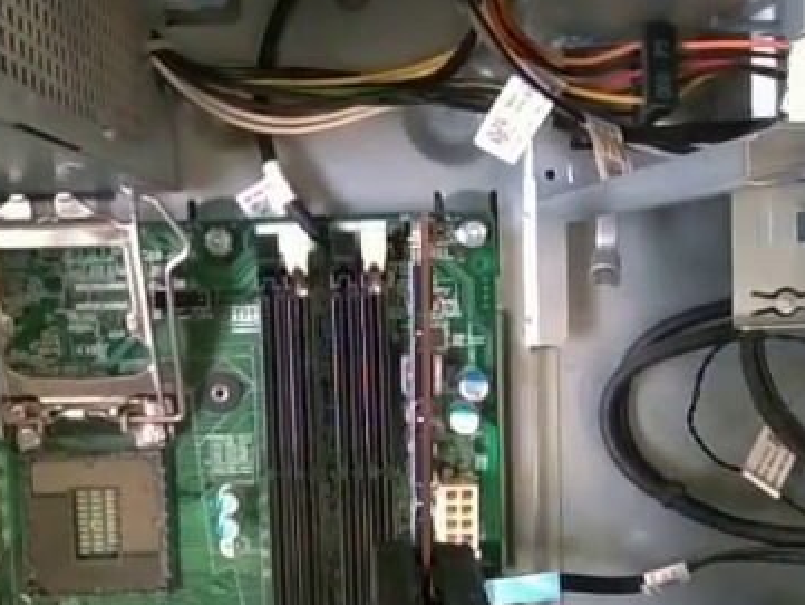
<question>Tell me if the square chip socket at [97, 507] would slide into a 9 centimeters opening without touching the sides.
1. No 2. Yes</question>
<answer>2. Yes</answer>
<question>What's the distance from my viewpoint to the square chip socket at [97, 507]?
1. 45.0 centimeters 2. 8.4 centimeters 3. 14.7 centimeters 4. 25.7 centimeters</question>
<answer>4. 25.7 centimeters</answer>
